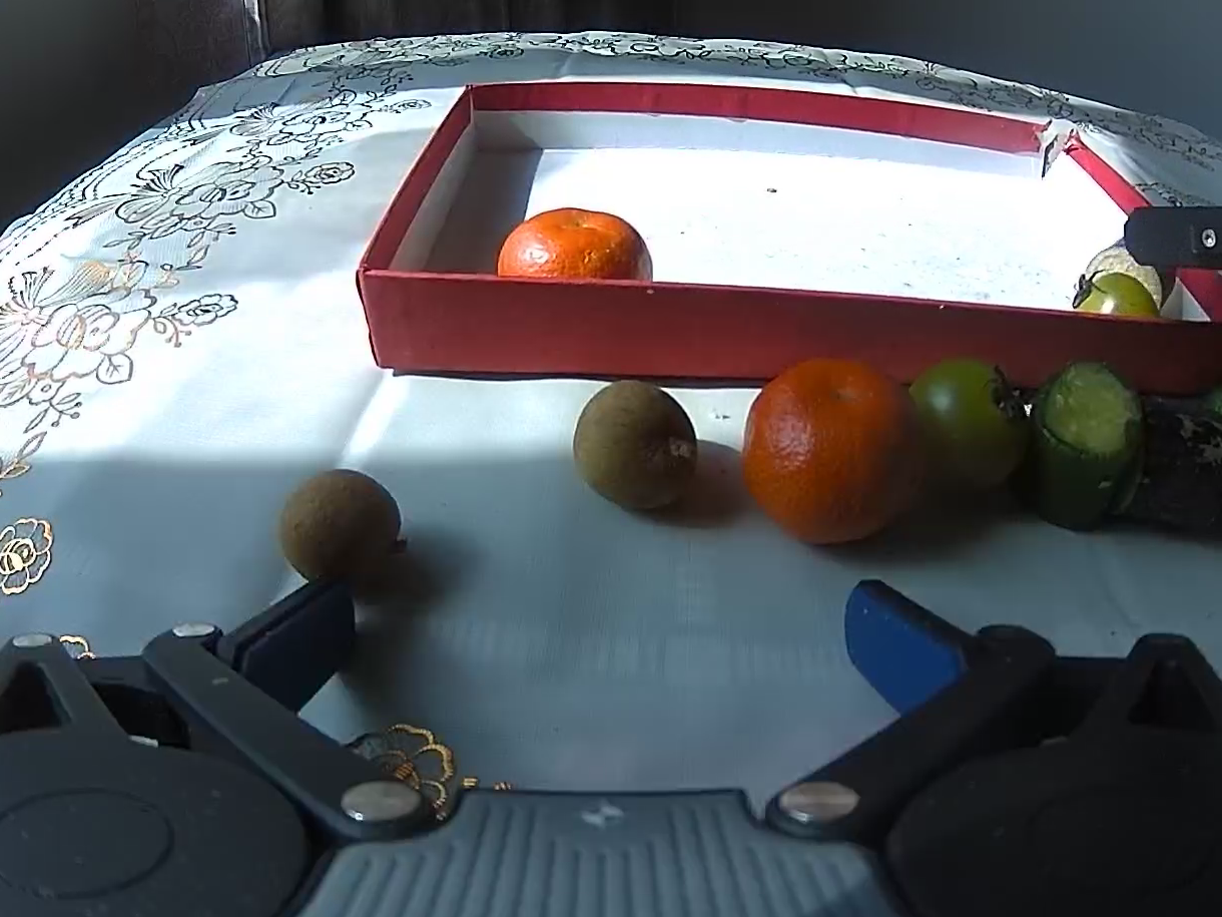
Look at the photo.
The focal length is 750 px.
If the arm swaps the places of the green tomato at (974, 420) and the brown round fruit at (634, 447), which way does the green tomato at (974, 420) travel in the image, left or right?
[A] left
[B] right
[A] left

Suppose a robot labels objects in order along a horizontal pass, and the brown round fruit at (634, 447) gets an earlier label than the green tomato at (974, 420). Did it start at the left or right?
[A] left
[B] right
[A] left

